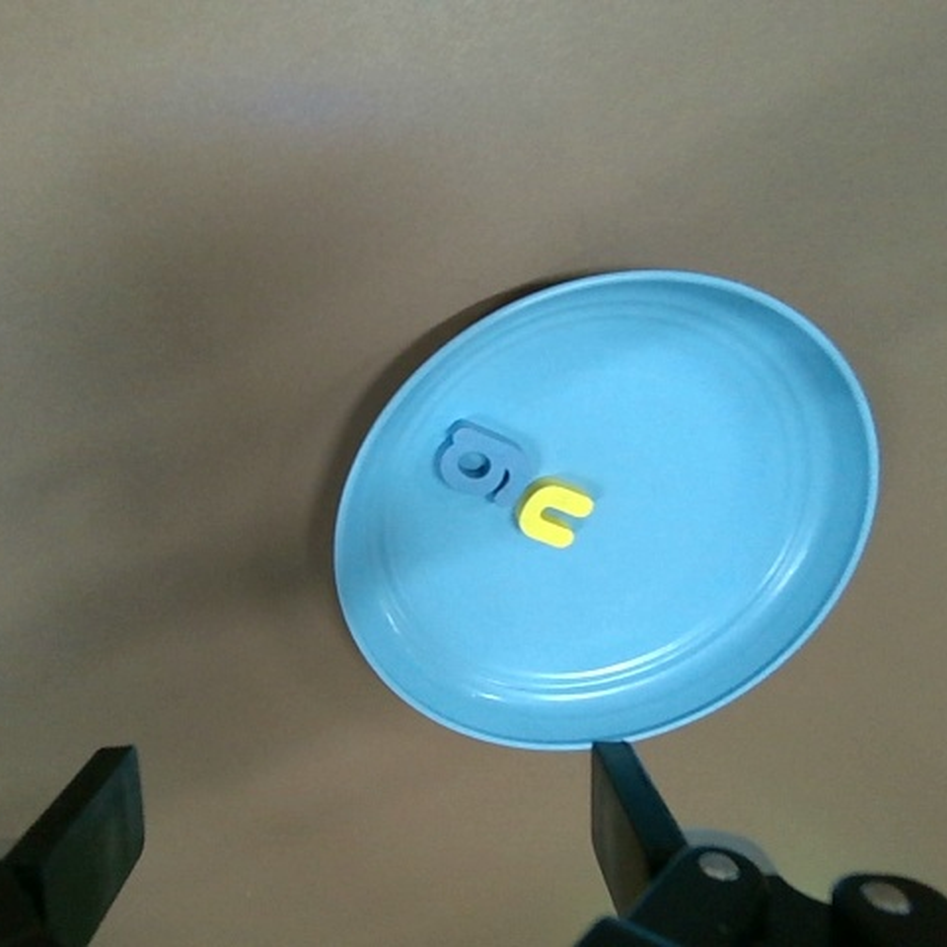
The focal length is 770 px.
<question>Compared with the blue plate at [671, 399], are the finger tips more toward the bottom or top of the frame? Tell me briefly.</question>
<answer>The finger tips are nearer the bottom of the frame than the blue plate at [671, 399].</answer>
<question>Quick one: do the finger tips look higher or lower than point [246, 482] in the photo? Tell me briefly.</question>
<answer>In the photo, the finger tips appear lower than point [246, 482].</answer>
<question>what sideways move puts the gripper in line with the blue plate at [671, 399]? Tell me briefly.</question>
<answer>Should be 0.102 meters to the right.</answer>
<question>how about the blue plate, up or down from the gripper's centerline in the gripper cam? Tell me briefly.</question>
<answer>Should be up.</answer>
